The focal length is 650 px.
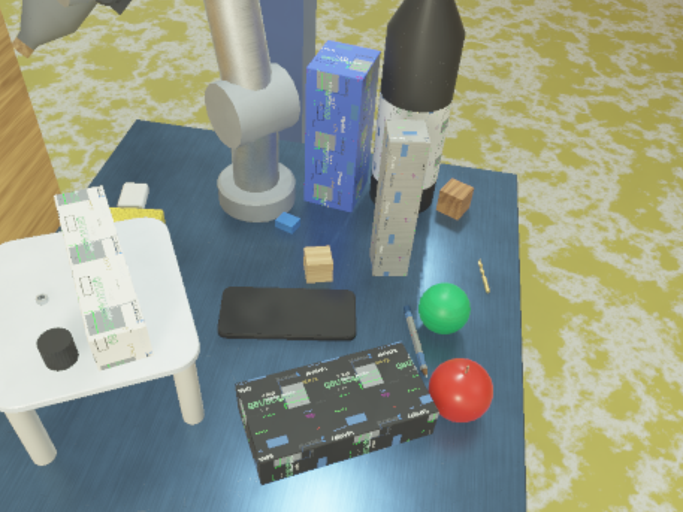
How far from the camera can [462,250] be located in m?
0.83

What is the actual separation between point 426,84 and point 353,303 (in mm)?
259

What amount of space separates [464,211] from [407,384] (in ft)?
1.08

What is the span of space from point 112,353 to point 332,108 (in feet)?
1.29

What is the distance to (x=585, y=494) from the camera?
1592mm

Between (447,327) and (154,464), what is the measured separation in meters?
0.33

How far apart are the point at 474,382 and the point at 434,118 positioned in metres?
0.33

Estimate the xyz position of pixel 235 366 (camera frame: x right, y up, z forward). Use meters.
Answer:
(-0.111, -0.116, 0.676)

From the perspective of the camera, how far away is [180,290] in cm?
60.7

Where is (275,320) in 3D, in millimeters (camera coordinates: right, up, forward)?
(-73, -71, 714)

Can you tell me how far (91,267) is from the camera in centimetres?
56.6

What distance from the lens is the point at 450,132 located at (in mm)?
2757

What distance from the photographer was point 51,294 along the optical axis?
0.59 meters

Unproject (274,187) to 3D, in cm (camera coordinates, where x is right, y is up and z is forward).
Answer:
(-8.6, 8.8, 84.2)

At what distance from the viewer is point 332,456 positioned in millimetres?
588

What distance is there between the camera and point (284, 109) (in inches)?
30.13

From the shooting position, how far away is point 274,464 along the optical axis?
0.56m
